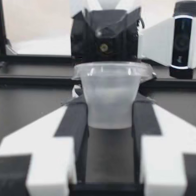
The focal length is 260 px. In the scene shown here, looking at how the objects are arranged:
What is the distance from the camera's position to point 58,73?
719 millimetres

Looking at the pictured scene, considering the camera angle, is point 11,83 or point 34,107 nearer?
point 34,107

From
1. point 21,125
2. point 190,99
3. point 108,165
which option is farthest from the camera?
point 190,99

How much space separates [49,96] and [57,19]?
0.357 meters

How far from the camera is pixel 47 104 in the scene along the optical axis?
1.799 ft

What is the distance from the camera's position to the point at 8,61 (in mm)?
805

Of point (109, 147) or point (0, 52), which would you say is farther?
point (0, 52)

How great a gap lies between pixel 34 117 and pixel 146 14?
0.569 metres

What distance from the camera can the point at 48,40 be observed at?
0.866m

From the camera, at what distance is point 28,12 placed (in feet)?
2.708

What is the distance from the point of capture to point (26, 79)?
0.646 metres

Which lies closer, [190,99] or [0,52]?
[190,99]

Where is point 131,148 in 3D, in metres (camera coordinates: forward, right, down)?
(0.413, 0.053, 0.081)

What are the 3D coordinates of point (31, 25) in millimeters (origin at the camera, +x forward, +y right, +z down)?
(843, -213, -232)

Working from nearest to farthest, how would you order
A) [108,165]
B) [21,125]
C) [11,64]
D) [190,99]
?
[108,165]
[21,125]
[190,99]
[11,64]

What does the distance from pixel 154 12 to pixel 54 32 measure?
33.9 centimetres

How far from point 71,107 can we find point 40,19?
0.799 metres

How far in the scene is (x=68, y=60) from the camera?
0.805m

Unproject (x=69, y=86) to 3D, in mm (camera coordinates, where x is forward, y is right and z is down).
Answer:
(643, -71, -29)

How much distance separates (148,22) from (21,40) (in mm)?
427

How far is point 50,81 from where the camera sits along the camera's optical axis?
2.121ft

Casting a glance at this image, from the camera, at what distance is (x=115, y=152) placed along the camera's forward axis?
0.404 m

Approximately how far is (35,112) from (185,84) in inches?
14.35
